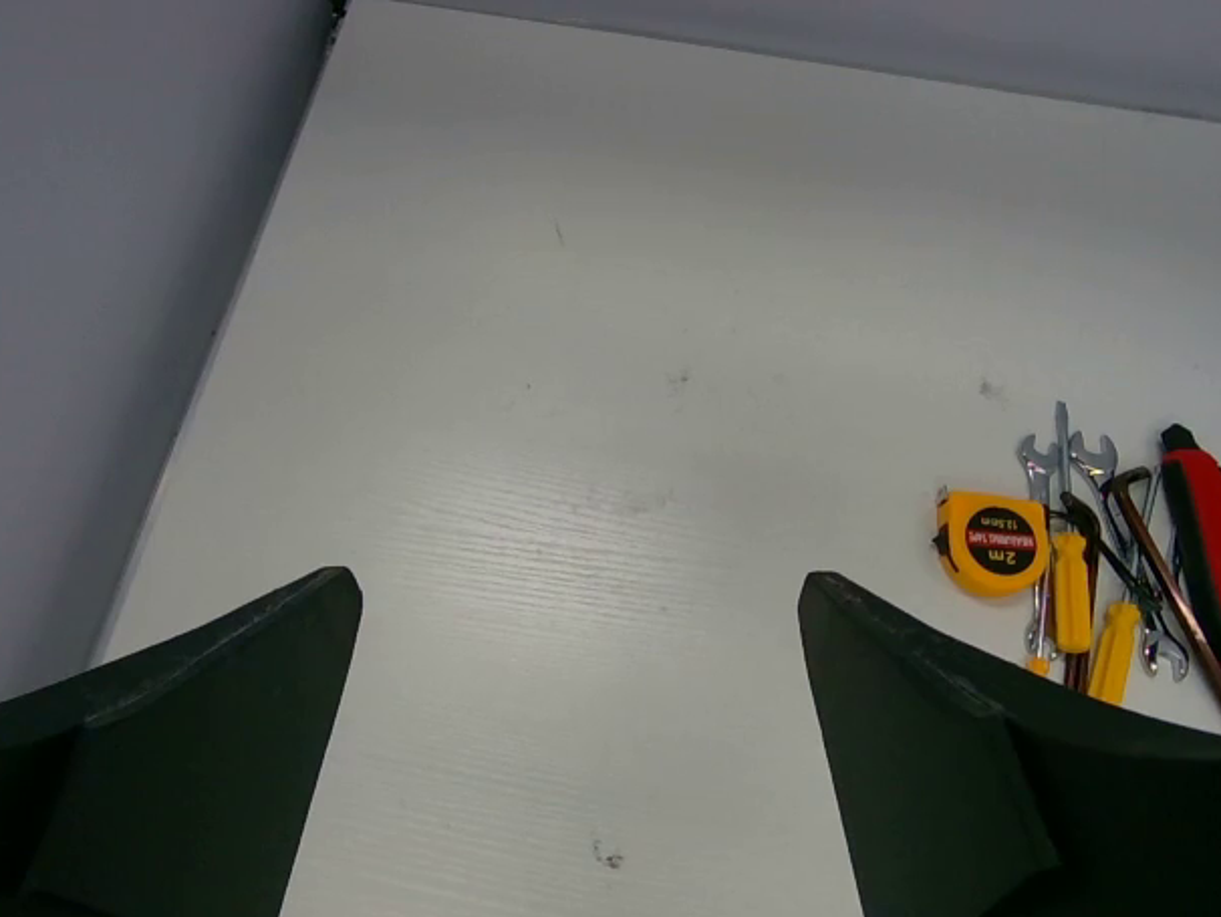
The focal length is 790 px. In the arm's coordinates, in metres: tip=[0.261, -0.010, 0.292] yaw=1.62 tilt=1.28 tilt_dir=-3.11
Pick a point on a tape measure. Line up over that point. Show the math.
Tape measure: at (992, 543)
Where the gripper would land: (572, 735)
Offset right in the image ≈ 0.229 m
Offset up in the image ≈ 0.100 m
Image right, in the arm's axes = (cos(yaw), sin(yaw)) = (cos(1.62), sin(1.62)) = (-0.049, 0.999)
Image up, in the arm's axes = (-sin(yaw), cos(yaw)) = (-0.999, -0.049)
Move = offset right * image right + offset up * image up = 0.229 * (-0.049, 0.999) + 0.100 * (-0.999, -0.049) = (-0.111, 0.224) m
Goal = tip + move = (0.261, -0.010) + (-0.111, 0.224) = (0.150, 0.214) m
Length of the move = sqrt((-0.111)^2 + 0.224^2) = 0.250 m
Lined up before moving (within 0.02 m)? 0.250 >= 0.02, so no
